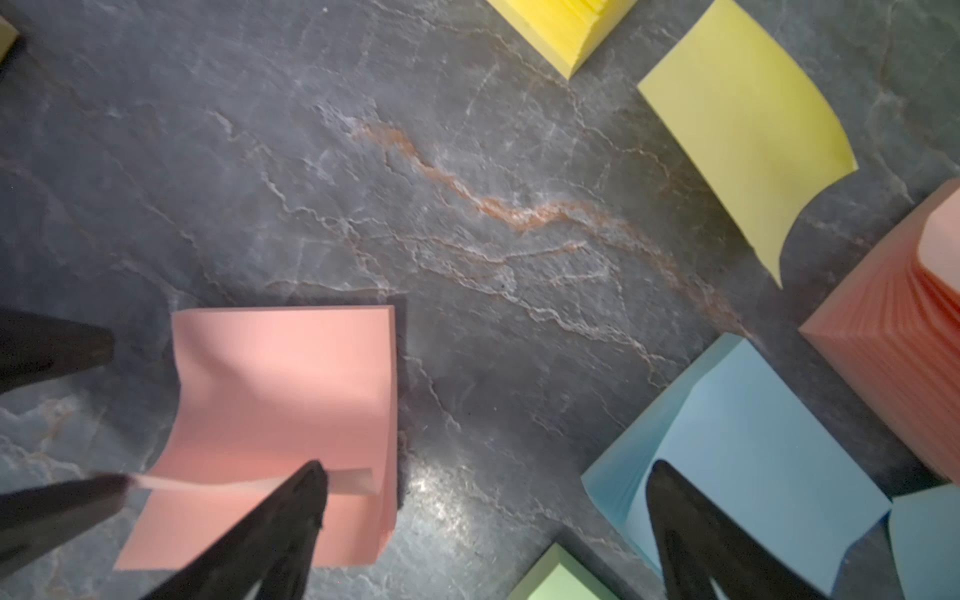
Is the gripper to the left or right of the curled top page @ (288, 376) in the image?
right
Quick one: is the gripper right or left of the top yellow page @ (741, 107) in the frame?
left
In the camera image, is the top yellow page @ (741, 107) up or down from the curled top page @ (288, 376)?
up
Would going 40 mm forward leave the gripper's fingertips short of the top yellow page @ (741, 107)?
yes
